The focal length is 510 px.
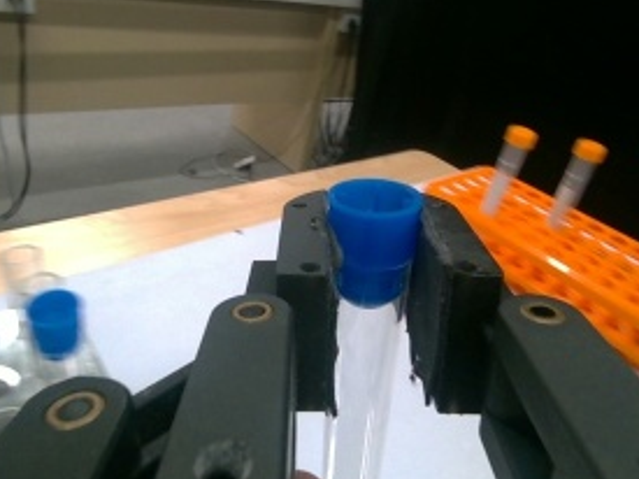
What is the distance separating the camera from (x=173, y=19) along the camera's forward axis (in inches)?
57.88

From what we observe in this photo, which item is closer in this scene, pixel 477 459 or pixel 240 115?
pixel 477 459

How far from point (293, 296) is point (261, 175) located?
1988mm

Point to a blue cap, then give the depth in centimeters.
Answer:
[372, 240], 9.8 centimeters

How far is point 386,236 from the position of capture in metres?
0.10

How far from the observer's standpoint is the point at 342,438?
113mm

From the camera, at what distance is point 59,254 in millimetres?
400

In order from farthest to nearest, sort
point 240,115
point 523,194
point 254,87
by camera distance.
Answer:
1. point 240,115
2. point 254,87
3. point 523,194

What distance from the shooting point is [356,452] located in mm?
115

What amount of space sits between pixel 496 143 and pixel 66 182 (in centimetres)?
140.1

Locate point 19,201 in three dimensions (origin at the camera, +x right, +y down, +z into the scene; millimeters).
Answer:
(-927, -119, 1536)

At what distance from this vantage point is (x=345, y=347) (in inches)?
4.30

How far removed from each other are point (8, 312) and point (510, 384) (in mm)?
220

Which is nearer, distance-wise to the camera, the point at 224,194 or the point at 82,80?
the point at 224,194

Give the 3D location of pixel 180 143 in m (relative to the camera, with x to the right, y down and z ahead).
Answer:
(-0.606, -0.419, 2.175)

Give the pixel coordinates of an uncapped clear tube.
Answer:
(22, 268)

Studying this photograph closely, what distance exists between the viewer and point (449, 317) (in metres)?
0.08

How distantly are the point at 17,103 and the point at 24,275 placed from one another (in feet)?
4.58

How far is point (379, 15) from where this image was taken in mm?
1444
